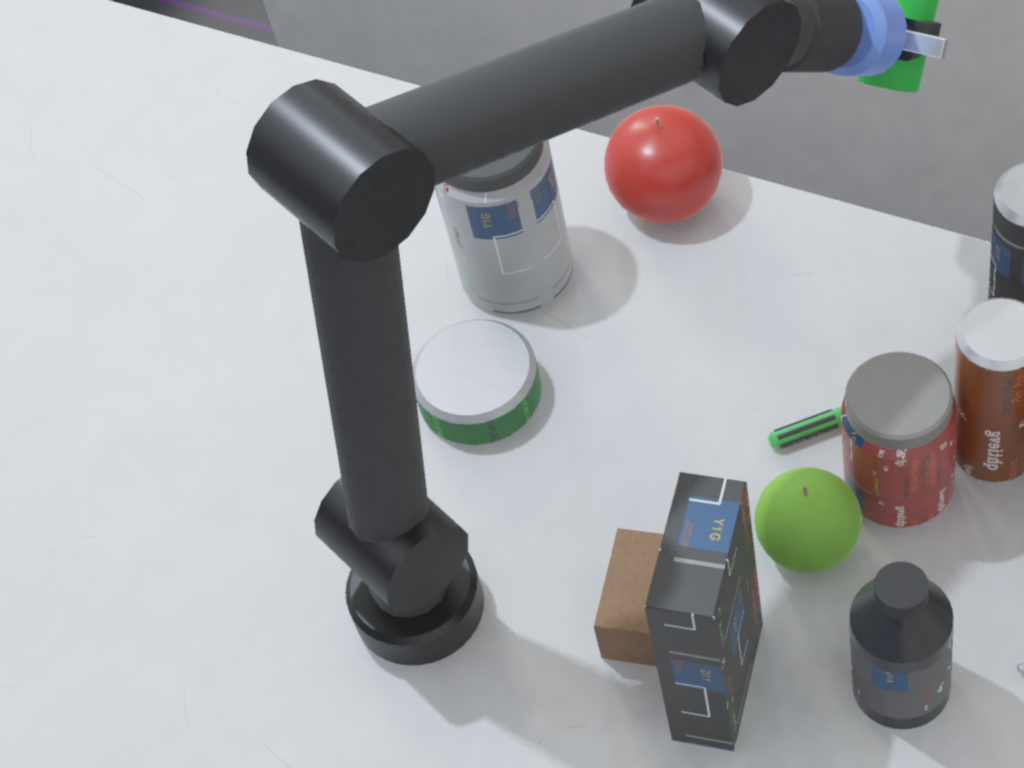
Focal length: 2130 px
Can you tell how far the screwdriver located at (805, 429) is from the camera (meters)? 1.39 m
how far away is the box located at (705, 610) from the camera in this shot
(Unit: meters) 1.14 m
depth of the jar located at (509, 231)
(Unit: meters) 1.41 m
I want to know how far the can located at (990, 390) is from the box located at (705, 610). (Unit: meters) 0.25 m
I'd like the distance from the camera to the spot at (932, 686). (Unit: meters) 1.23 m
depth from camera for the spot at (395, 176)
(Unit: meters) 1.03 m
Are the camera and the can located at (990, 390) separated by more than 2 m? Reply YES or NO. NO
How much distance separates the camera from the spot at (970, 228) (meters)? 2.04 m
